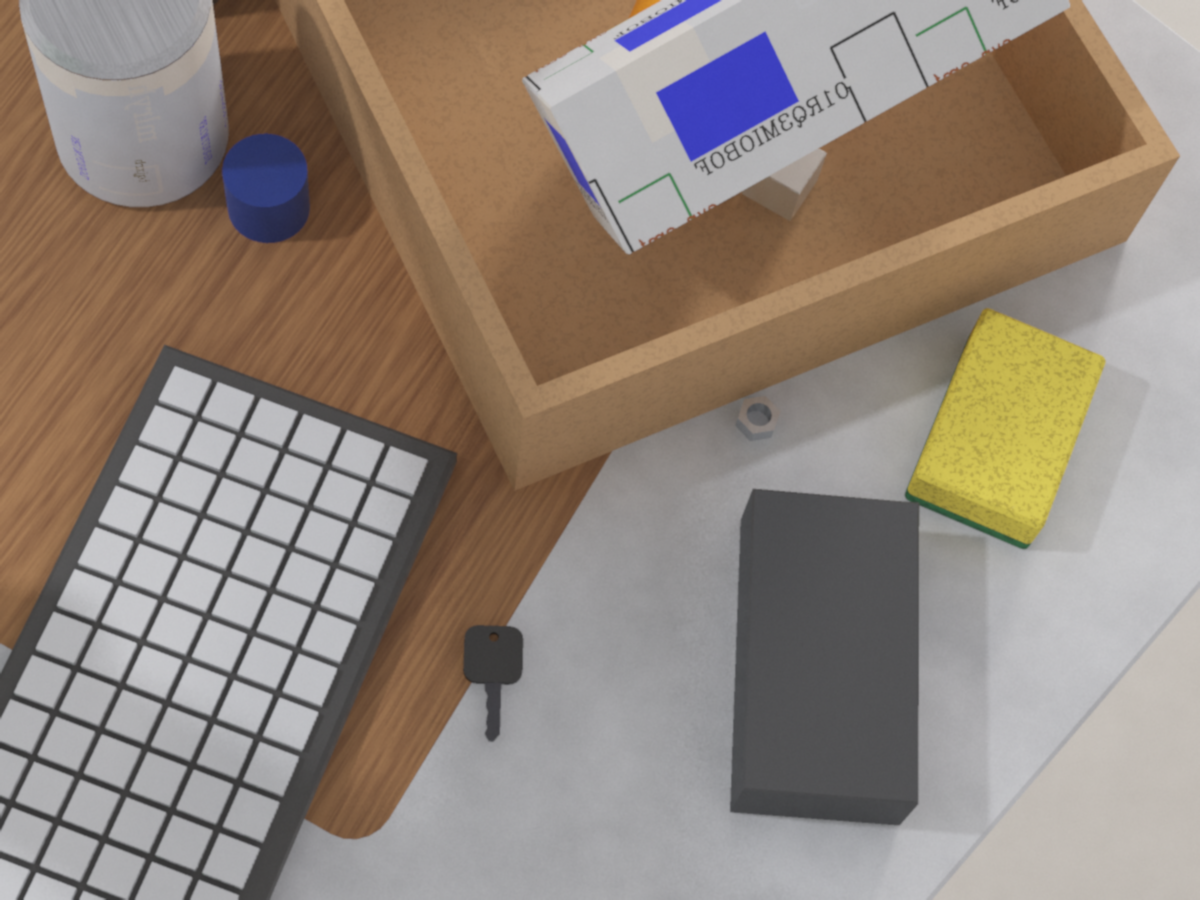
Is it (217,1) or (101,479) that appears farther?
(217,1)

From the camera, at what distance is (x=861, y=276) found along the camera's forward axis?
0.90 m

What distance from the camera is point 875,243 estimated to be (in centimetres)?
98.8

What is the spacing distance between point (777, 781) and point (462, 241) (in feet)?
0.80

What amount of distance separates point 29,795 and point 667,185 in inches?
13.21

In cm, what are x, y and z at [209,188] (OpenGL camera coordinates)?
(-16.9, 11.3, -97.4)

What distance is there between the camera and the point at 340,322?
0.95 meters

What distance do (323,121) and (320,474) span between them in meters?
0.17

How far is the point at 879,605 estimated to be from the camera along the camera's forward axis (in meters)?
0.89

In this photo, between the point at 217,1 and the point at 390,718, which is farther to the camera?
the point at 217,1

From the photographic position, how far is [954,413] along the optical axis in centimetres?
93.2

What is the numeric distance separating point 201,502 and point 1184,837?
1.18 metres

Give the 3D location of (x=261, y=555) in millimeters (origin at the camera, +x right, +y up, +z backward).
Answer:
(-134, -42, -893)

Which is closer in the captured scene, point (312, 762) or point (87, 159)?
point (312, 762)

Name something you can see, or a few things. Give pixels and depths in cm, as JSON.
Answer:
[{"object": "can", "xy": [131, 94], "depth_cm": 88.1}, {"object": "nut", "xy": [763, 408], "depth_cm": 95.1}]

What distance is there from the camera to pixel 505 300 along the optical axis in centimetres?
96.2

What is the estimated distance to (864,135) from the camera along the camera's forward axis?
100.9 centimetres

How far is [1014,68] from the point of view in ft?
3.33
